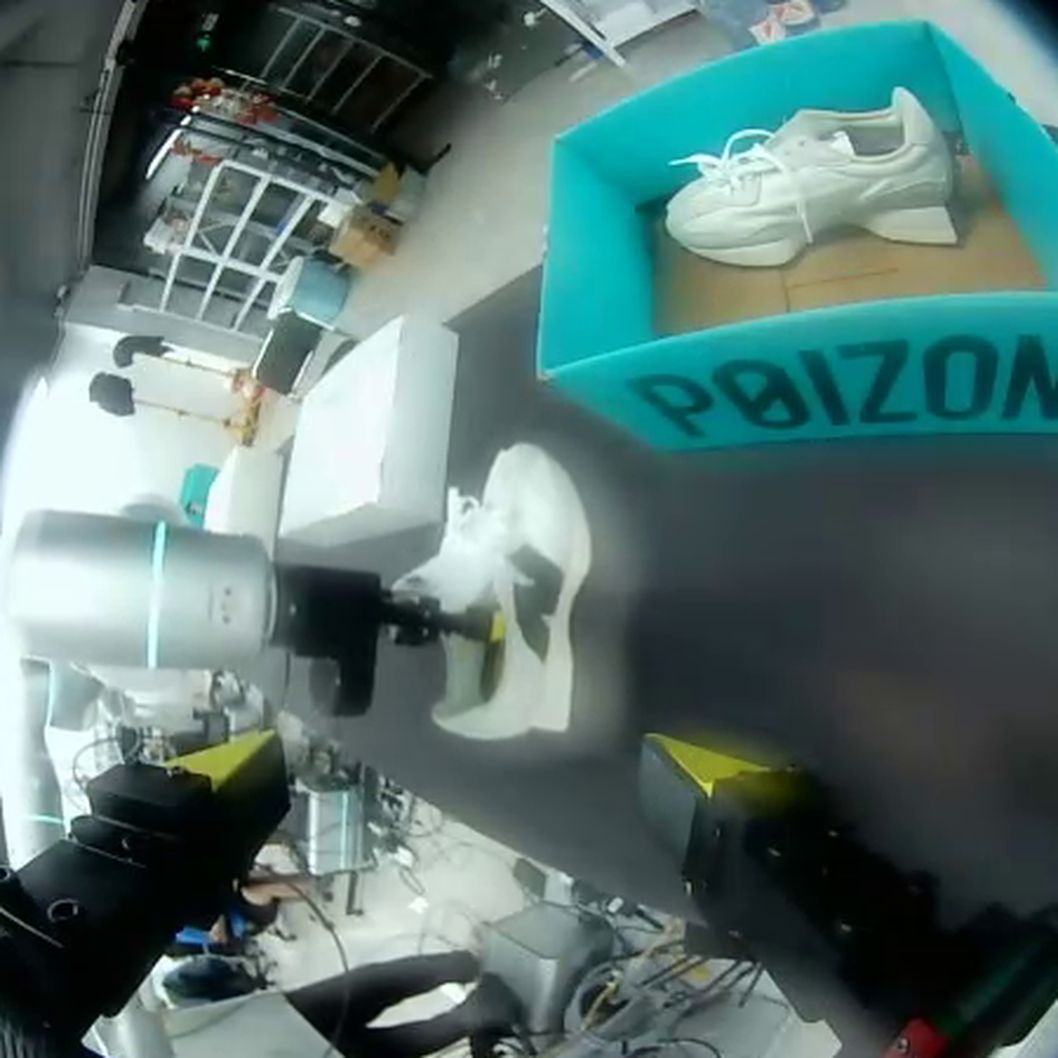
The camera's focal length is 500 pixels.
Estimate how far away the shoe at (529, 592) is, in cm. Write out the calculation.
Physical size ≈ 26.6 cm
Edges: (498, 739), (558, 463)
Size in pixels = √((558 − 498)² + (739 − 463)²) = 282 px
Distance from the camera = focal length × physical size / size in pixels = 500 × 26.6 / 282 = 47.2 cm
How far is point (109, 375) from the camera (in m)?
3.39
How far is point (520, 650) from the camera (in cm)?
42.3
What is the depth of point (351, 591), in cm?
34.2
